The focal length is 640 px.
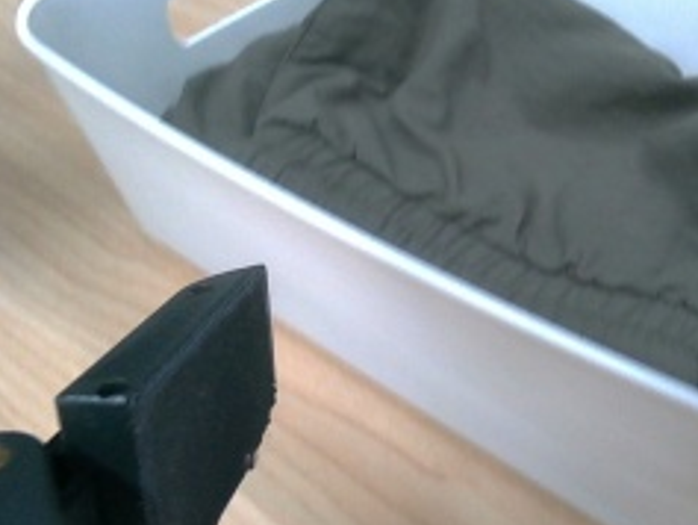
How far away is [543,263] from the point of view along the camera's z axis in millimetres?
210

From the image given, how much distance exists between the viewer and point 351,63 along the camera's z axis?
0.273 metres

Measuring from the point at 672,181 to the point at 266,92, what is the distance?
16.6 centimetres

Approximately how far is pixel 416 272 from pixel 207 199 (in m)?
0.078

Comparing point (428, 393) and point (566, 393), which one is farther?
point (428, 393)

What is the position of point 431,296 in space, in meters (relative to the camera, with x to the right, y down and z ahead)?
(0.019, 0.008, 0.144)

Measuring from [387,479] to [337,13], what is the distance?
0.182 meters

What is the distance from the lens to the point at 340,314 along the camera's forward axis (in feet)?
0.628

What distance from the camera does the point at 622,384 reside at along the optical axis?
121mm

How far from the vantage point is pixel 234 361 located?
86 millimetres

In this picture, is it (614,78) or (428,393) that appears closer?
(428,393)

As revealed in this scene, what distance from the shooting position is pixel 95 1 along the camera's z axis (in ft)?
0.800

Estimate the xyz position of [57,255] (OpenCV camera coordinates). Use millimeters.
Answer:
(-117, -3, 284)

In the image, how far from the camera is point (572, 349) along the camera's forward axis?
124mm

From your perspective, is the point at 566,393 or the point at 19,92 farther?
the point at 19,92

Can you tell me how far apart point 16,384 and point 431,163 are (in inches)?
6.57

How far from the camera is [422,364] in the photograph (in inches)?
6.97
